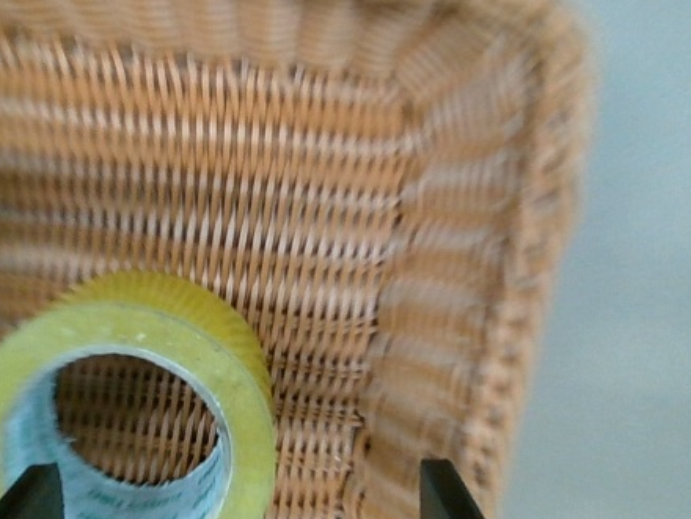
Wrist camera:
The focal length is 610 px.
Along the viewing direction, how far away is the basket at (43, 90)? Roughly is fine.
23 cm

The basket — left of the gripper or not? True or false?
True

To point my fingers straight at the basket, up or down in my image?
Up

